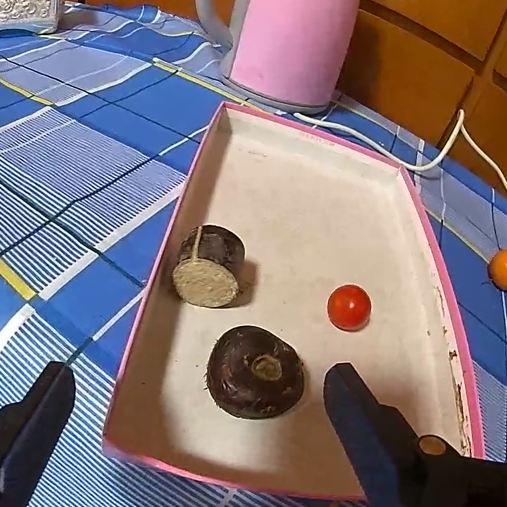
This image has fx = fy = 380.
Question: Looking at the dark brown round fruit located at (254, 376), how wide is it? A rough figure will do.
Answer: 4 cm.

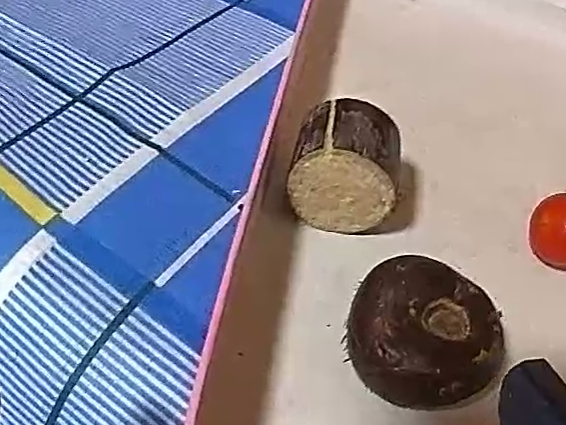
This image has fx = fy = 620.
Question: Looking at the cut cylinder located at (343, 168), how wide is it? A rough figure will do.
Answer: 3 cm.

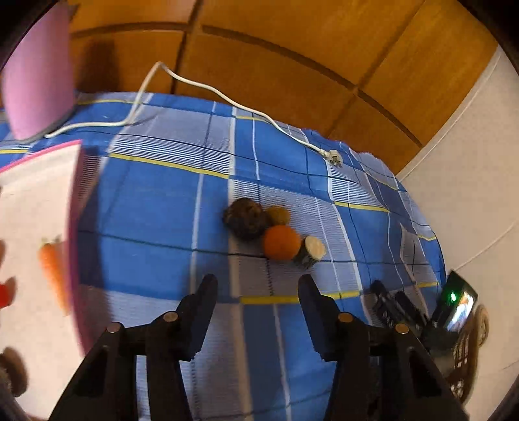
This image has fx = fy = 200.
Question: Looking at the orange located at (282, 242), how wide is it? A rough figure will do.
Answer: 4 cm.

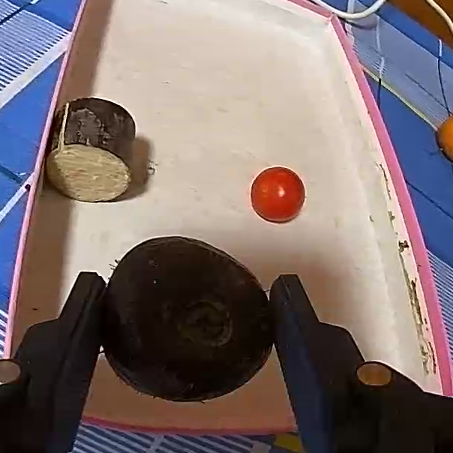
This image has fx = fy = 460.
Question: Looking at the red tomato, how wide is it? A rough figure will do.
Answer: 3 cm.

